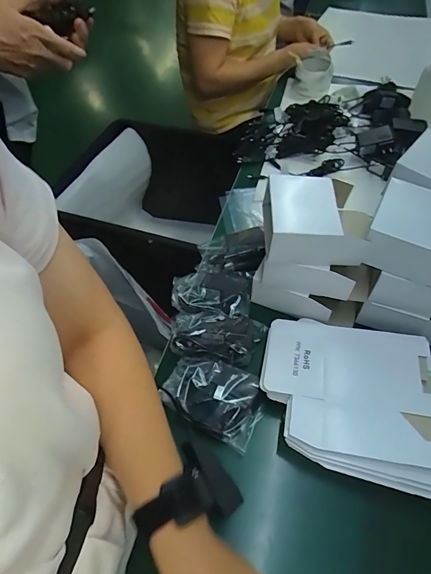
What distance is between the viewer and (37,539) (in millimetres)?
215

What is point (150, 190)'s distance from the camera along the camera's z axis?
120.9 cm

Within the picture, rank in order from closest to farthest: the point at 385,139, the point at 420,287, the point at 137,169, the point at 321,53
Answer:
the point at 420,287
the point at 385,139
the point at 321,53
the point at 137,169

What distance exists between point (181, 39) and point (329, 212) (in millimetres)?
814

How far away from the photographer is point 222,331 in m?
0.495

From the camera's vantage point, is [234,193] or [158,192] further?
[158,192]

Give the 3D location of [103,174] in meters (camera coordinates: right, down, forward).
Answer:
(-0.360, -0.361, 1.214)

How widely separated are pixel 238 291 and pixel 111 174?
2.771 feet

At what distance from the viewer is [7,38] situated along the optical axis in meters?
0.495

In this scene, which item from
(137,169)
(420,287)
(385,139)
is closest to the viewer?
(420,287)

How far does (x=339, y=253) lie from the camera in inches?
17.60

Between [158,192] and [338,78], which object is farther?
[158,192]

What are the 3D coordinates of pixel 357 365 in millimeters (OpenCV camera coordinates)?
(170, 95, 453)

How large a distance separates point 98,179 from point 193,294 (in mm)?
868

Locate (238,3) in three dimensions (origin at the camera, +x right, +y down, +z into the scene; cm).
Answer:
(5.4, -66.5, 88.5)

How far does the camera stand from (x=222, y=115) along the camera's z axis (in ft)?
3.605

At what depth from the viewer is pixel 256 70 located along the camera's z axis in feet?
3.344

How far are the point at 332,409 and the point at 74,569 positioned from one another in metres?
0.285

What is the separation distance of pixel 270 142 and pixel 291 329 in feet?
1.510

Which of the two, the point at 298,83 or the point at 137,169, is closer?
the point at 298,83

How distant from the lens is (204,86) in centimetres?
100.3

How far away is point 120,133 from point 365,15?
92.3 cm

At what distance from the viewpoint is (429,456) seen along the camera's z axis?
38.2 cm
